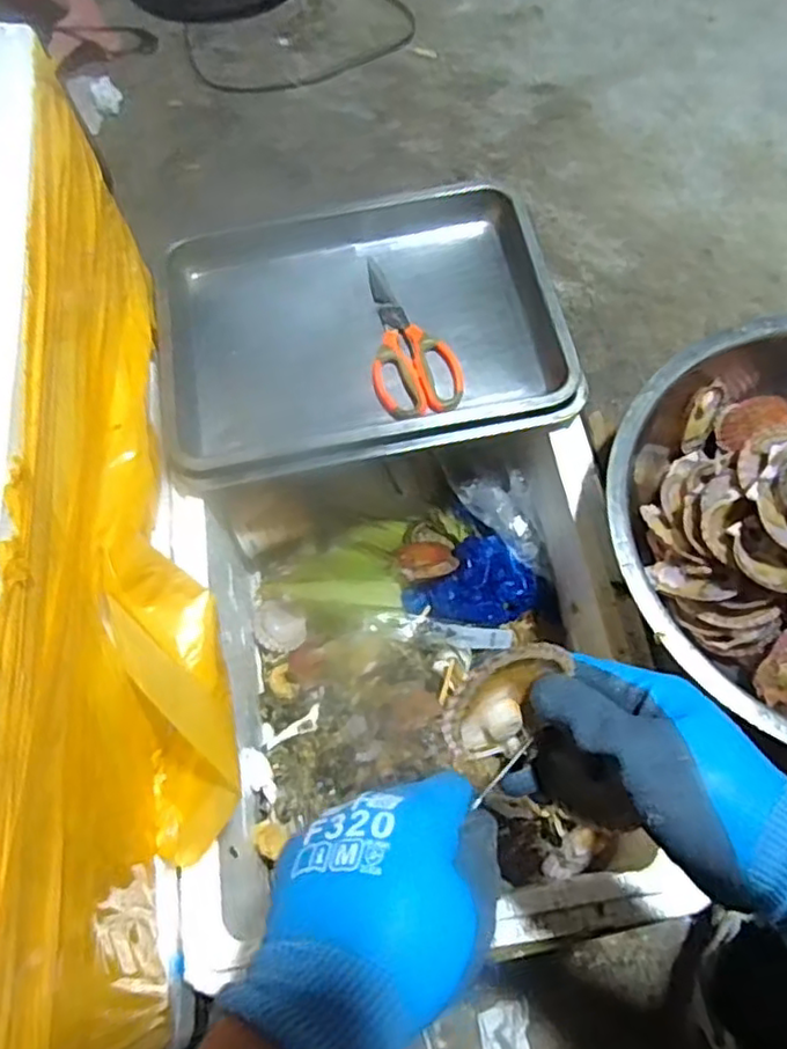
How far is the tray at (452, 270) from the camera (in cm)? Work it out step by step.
Endpoints: (161, 374), (557, 299)
True size: about 40.3 cm
Apparent size = sqrt((557 - 161)^2 + (374 - 299)^2) = 403 px
Focal length: about 740 px
Distance from the camera = focal length * true size / apparent size = 740 * 40.3 / 403 = 74.0 cm
